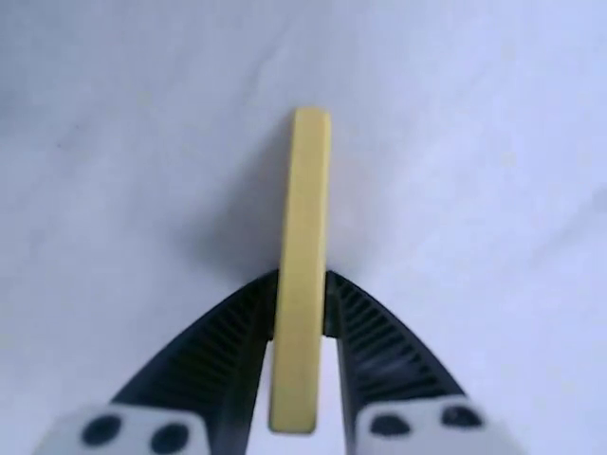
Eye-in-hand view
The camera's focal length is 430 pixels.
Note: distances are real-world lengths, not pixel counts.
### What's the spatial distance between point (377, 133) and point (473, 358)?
~9.4 cm.

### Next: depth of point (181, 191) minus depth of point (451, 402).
~5.1 cm.

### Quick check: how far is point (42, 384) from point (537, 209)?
~18.6 cm.

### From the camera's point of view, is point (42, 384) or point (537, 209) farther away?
Point (42, 384).

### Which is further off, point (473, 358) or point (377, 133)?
Point (473, 358).

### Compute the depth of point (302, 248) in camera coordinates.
~10.5 cm.

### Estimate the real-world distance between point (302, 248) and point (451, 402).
~4.6 cm.

